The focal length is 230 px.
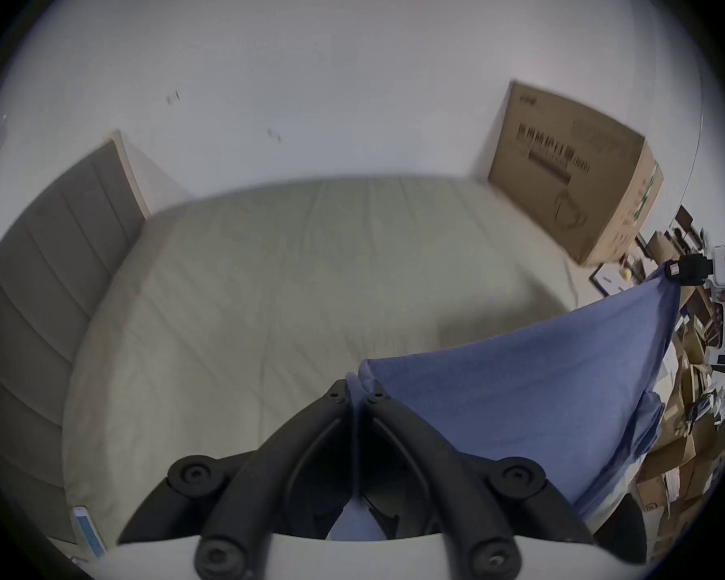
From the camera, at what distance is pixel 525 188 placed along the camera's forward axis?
2.343 feet

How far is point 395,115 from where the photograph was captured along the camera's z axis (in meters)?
0.65

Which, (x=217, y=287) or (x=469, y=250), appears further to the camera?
(x=469, y=250)

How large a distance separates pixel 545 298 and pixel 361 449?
565mm

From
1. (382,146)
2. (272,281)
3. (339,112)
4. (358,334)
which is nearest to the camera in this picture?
(358,334)

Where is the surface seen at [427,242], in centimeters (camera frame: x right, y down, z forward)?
(15.7, -11.5, 53.8)

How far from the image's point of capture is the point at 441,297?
1.403 ft

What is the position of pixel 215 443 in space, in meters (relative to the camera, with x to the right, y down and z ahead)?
(-0.203, 0.217, 0.233)

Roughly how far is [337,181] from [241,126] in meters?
0.40

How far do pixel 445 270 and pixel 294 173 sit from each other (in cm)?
62.9

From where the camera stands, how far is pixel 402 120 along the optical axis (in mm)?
668

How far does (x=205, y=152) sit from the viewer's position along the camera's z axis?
0.58m

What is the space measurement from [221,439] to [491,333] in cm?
47.1

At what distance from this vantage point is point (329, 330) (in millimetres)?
370

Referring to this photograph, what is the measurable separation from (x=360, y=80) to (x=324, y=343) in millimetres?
777

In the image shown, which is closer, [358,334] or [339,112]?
[358,334]

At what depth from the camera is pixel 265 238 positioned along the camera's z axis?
1.706 feet

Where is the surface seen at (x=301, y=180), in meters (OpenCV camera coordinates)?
(-0.218, -0.393, 0.751)

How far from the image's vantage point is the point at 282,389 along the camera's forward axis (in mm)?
301

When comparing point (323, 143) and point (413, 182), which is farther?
point (413, 182)

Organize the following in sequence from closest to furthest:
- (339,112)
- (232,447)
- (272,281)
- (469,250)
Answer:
(232,447) → (272,281) → (469,250) → (339,112)

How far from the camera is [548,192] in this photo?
2.006 ft

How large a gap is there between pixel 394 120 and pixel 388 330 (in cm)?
72.7
